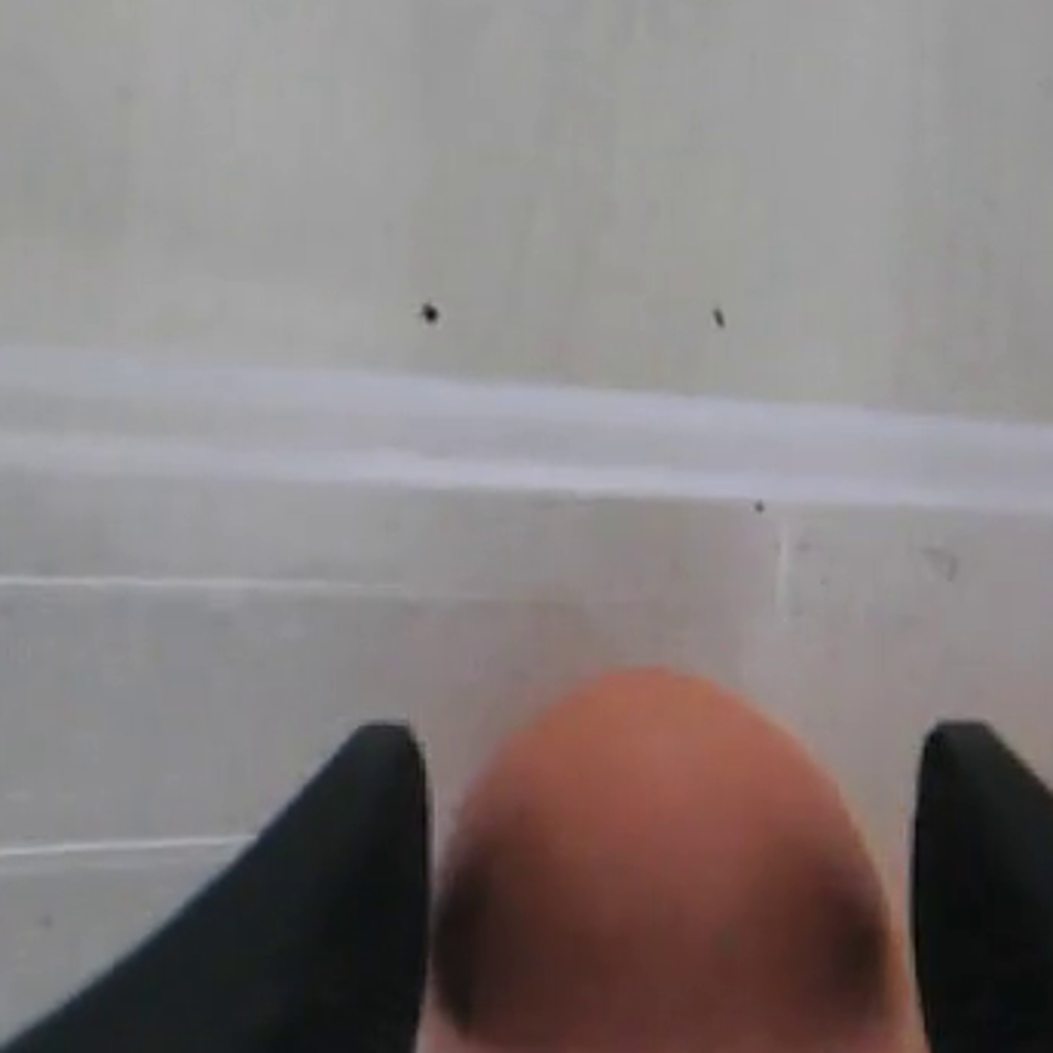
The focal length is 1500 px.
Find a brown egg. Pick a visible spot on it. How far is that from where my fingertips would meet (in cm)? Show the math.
Where the fingertips would meet: pixel (690, 826), depth ~ 12.0 cm
Brown egg: pixel (671, 971), depth ~ 11.0 cm
Ahead = object depth - fingertip depth = 11.0 - 12.0 = -1.0 cm
Right of the fingertips ~ -0.1 cm
Down from the fingertips ~ 0.8 cm
Total distance = sqrt(ahead**2 + right**2 + down**2) = sqrt((-1.0)**2 + (-0.1)**2 + 0.8**2) = 1.3 cm
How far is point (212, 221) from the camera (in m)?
0.141
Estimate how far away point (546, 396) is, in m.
0.154
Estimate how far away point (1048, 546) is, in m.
0.181
